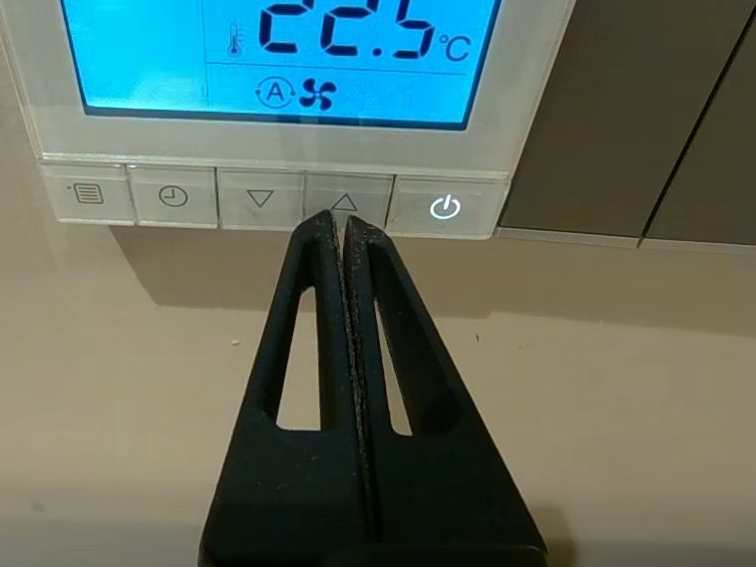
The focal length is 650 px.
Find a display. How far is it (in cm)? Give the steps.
Position in the image: (292, 5)
Opposite edges: (63, 9), (498, 9)
Size in pixels = 498 - 63 = 435 px
Real size ≈ 6.5 cm
Distance from the camera = focal length * real size / size in pixels = 650 * 6.5 / 435 = 9.7 cm
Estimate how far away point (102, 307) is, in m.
0.174
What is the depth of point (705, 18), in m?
0.099
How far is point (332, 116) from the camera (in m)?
0.110
